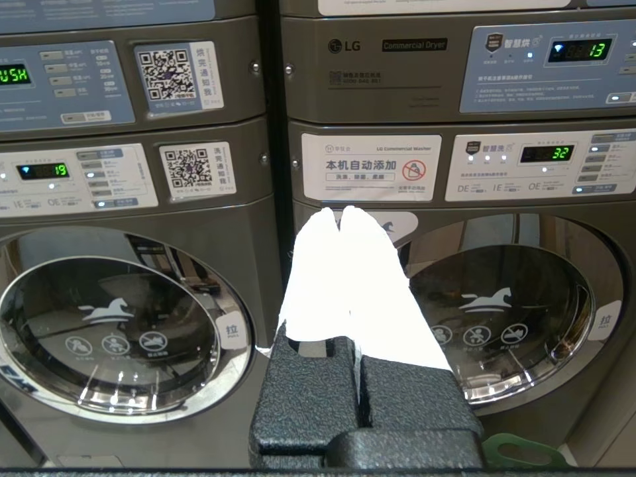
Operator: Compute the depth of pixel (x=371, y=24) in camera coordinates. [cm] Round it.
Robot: Measured from the camera, pixel (x=371, y=24) is 51 centimetres away.
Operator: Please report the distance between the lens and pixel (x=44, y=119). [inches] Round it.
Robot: Pixel (x=44, y=119) lies at roughly 22 inches from the camera.
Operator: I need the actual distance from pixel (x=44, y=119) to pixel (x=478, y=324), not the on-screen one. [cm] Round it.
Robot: In the real scene, pixel (x=44, y=119) and pixel (x=478, y=324) are separated by 79 centimetres, point to point.
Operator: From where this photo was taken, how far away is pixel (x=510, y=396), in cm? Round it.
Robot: Along the camera's viewing axis, pixel (x=510, y=396) is 92 centimetres out.
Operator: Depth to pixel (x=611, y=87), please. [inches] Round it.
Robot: The z-distance from the camera to pixel (x=611, y=87) is 22 inches.
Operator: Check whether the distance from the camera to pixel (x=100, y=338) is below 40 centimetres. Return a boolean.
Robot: false
